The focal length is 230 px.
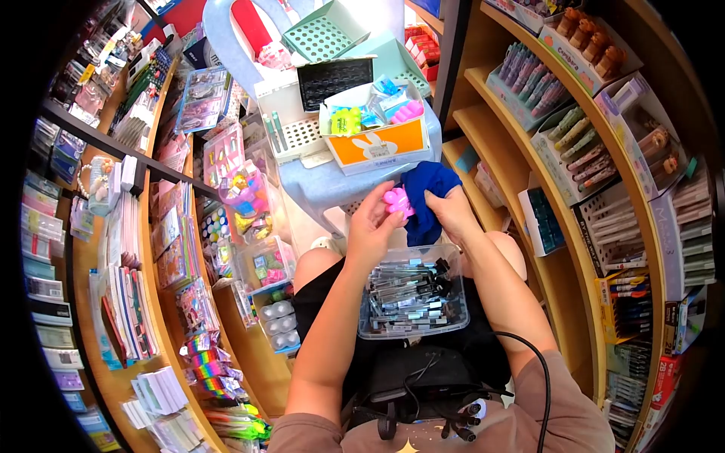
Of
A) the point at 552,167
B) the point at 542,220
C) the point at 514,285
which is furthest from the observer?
the point at 542,220

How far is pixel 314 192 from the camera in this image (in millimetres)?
460

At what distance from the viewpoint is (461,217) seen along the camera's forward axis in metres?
0.308

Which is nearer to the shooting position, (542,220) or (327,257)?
(327,257)

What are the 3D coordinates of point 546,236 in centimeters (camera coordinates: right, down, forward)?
(43.1, 2.3, 47.6)

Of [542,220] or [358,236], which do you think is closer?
[358,236]

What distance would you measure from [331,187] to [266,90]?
0.259 meters

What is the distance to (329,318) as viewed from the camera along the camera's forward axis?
1.004 feet

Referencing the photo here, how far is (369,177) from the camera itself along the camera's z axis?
0.453 metres

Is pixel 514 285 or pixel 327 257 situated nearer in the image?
pixel 514 285

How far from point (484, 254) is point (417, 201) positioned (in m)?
0.123

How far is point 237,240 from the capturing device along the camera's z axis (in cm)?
80.7

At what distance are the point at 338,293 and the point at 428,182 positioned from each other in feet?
0.674

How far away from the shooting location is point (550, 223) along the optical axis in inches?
19.39

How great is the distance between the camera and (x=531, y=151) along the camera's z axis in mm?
383

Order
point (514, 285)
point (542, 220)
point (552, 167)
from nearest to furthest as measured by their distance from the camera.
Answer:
1. point (514, 285)
2. point (552, 167)
3. point (542, 220)

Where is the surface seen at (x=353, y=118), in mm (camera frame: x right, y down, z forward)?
(-39, -182, 360)

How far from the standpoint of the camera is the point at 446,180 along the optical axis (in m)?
0.322

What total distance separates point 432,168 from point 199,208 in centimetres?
105.7

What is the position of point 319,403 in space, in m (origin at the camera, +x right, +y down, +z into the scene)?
(-0.077, 0.239, 0.242)

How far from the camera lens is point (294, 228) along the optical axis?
3.071 ft

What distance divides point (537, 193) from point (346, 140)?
1.592ft

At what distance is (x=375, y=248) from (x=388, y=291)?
6.00 inches
